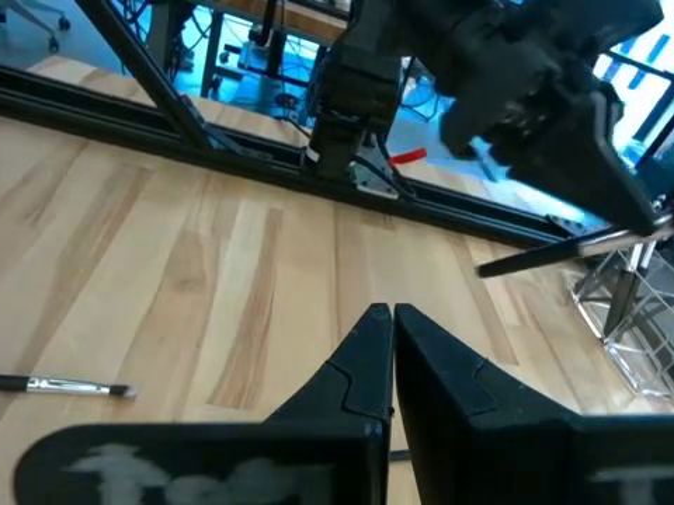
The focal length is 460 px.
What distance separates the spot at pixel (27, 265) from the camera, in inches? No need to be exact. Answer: 13 inches.
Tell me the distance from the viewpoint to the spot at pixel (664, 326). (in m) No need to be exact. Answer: 0.43 metres.
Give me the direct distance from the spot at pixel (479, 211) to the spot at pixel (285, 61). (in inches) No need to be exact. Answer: 103 inches.
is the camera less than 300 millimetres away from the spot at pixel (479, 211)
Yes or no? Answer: No.
